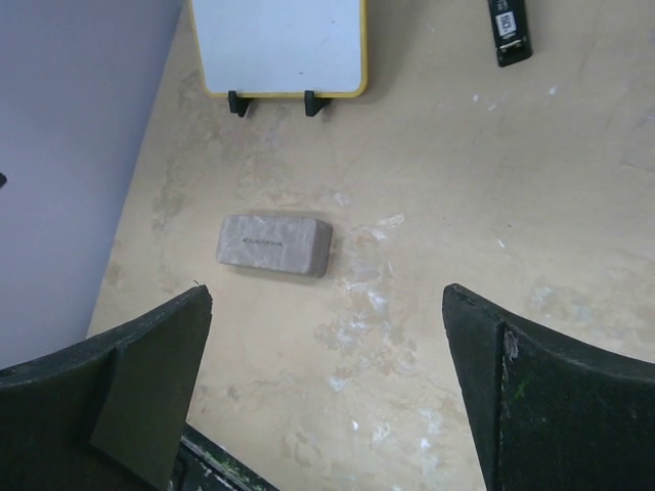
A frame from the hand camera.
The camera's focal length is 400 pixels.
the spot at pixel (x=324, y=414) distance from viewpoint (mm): 444
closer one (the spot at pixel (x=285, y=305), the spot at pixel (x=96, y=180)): spot at pixel (x=285, y=305)
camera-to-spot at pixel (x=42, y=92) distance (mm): 650
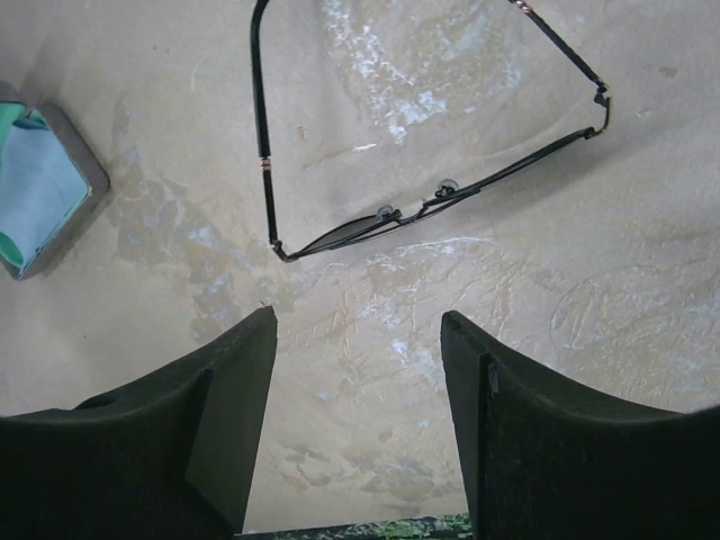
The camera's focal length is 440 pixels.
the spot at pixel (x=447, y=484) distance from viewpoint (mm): 282
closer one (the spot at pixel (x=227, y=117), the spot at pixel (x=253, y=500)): spot at pixel (x=227, y=117)
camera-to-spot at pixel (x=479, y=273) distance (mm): 219
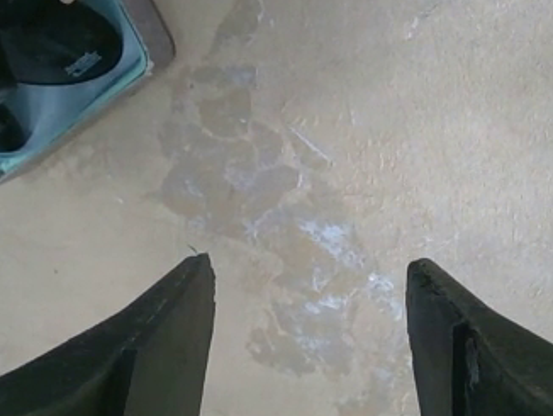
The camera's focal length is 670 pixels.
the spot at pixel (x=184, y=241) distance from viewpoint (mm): 320
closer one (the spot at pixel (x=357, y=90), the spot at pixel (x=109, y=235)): spot at pixel (x=357, y=90)
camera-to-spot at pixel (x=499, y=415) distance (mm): 75
